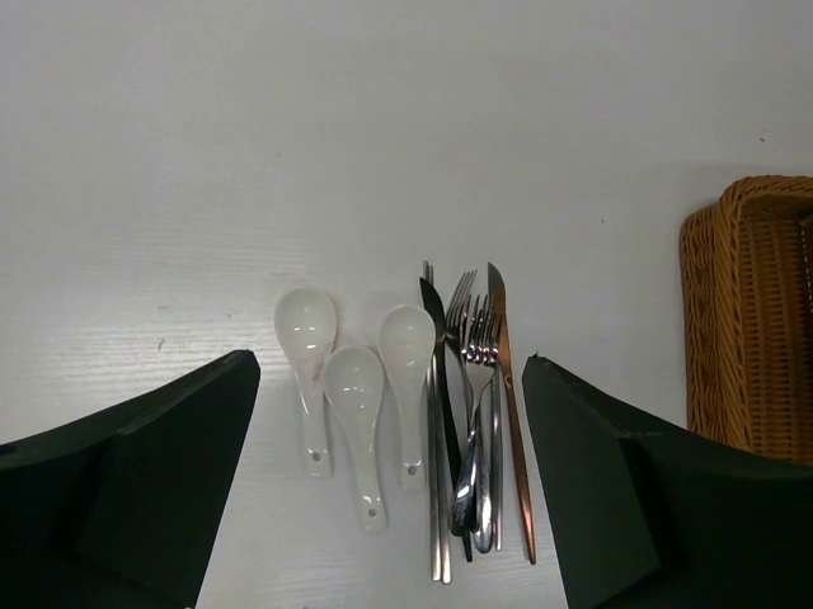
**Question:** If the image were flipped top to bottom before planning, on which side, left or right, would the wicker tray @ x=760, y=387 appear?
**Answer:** Right

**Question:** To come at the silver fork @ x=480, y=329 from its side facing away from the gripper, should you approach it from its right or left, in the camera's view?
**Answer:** Right

